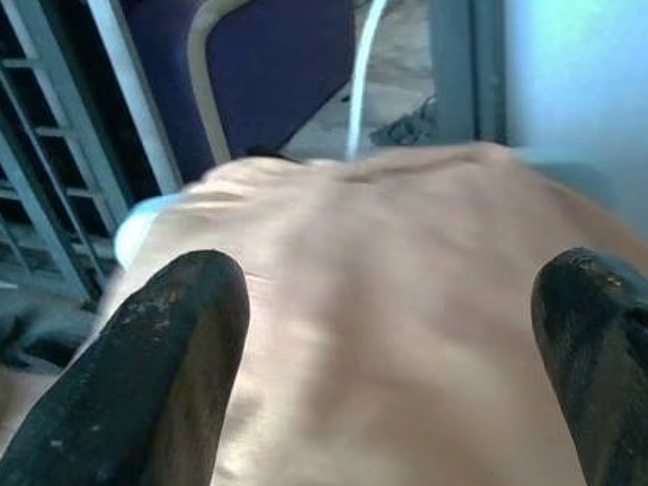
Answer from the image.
[request] Could you estimate how much farther the spot at pixel (30,359) is from the camera than the spot at pixel (363,239)?
A) 220 cm
B) 103 cm
[reply] B
[request] Could you estimate how much farther the spot at pixel (545,364) is from the camera than the spot at pixel (625,455)? (in cm) A rough figure will do.
[reply] 3 cm
[request] Could you estimate how much farther the spot at pixel (134,112) is from the camera than the spot at pixel (371,378)?
A) 106 cm
B) 54 cm
C) 208 cm
[reply] A
[request] What's the depth to the spot at pixel (512,171)?
A) 50 cm
B) 27 cm
[reply] B
[request] how far between the spot at pixel (625,455) and the spot at pixel (363,239)
A) 5 cm
B) 2 cm
C) 9 cm
D) 16 cm
[reply] D
